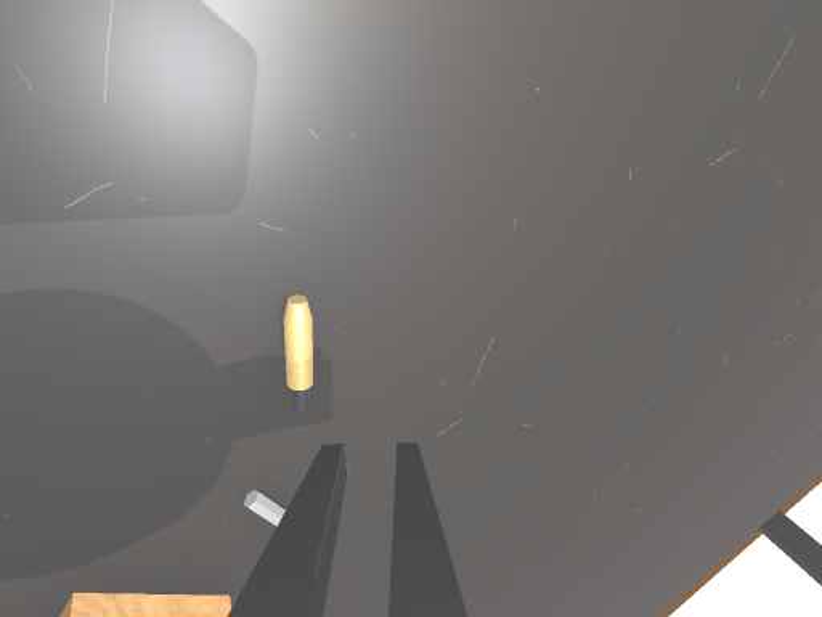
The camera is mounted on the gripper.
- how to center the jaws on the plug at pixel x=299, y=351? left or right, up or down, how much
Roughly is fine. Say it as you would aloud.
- Left by one inch; up by zero inches.
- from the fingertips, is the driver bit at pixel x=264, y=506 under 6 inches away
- Yes.
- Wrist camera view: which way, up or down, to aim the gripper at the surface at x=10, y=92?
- Up.
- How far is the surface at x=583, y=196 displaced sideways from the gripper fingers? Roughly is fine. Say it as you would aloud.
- Right by three inches.
